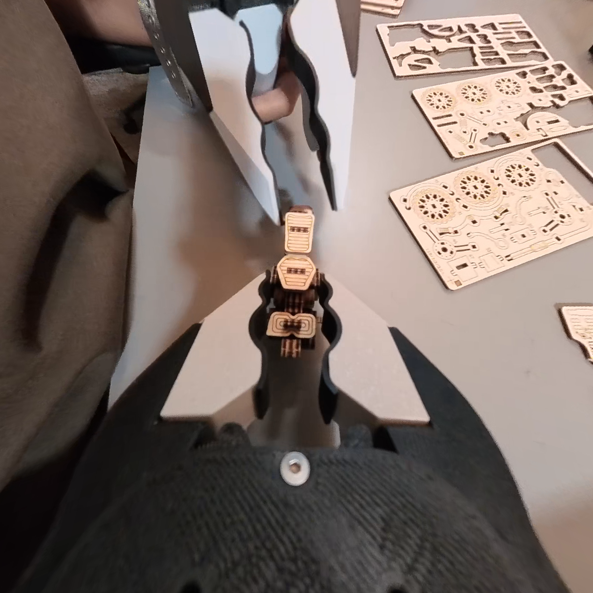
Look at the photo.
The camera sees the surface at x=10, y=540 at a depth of 12.5cm.
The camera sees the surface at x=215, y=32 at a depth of 11.7cm.
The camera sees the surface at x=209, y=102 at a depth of 12.3cm.
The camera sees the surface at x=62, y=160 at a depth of 13.5cm.
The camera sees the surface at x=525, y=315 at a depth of 16.7cm.
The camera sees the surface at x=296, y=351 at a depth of 12.2cm.
